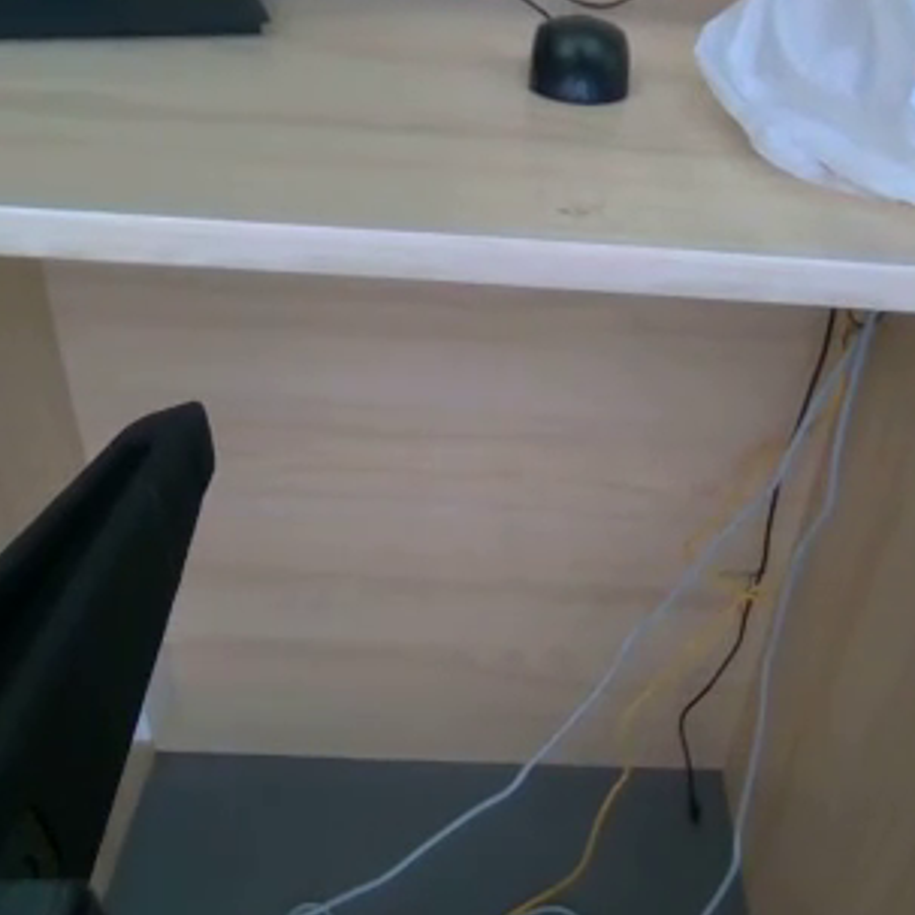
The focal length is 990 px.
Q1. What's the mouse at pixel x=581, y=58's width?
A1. 0.049 meters

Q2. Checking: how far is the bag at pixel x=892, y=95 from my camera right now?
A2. 0.365 meters

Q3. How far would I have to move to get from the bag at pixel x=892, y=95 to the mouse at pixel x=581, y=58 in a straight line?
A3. 0.178 meters

